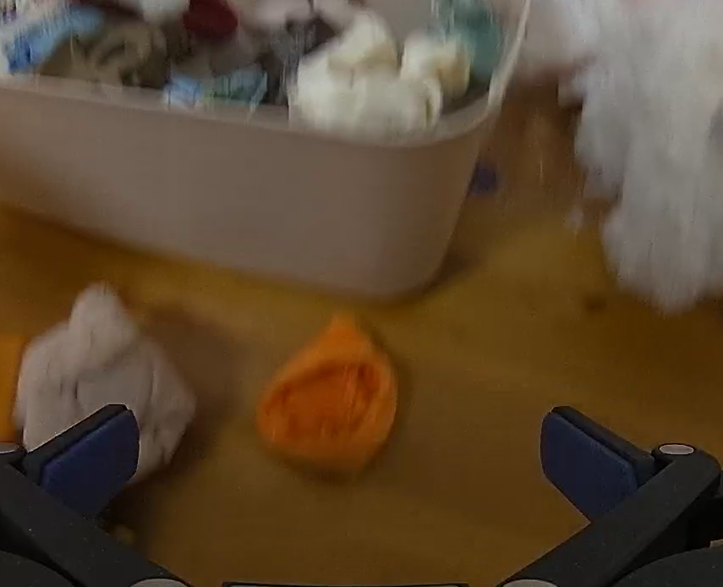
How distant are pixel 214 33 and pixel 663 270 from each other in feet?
0.753

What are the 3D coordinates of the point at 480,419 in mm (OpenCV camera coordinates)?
(48, 51, 248)

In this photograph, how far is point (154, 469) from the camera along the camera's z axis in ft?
0.762

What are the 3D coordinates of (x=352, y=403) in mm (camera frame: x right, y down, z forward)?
(-3, 42, 237)

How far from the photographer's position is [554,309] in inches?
10.81

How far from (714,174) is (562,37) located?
12.4cm

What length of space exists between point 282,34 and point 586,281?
7.37 inches

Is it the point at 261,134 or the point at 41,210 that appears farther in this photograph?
the point at 41,210

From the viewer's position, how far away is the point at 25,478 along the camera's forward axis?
3.03 inches

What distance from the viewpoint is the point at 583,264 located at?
28.7cm

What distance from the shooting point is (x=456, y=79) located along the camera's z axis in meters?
0.240

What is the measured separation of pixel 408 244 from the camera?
23.1cm

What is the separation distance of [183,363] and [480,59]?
0.593 feet

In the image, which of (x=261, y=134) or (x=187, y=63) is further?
(x=187, y=63)

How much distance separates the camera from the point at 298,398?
0.237m

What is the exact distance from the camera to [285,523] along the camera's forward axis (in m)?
0.225

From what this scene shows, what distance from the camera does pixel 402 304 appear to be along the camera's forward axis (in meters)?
0.274

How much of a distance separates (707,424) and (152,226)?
0.258 metres

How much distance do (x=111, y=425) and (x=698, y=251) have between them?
8.99 inches

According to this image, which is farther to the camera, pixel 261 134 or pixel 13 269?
pixel 13 269

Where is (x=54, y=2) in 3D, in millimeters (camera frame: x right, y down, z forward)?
(-138, -130, 236)
